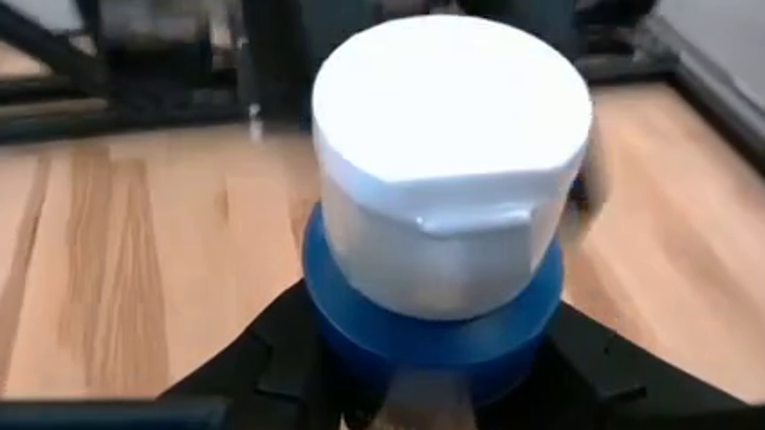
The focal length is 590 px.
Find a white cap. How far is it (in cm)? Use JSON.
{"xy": [451, 100], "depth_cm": 6.2}
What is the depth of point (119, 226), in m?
0.42
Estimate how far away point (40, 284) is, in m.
0.38
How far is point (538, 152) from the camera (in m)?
0.06
